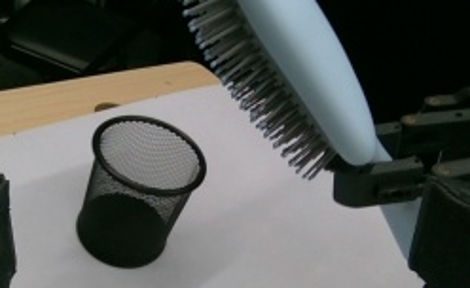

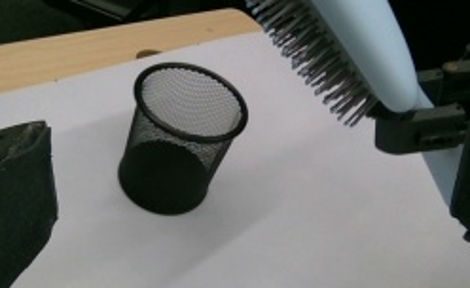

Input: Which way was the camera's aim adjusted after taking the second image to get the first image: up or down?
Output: Up
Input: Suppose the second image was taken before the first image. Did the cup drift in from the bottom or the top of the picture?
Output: The top
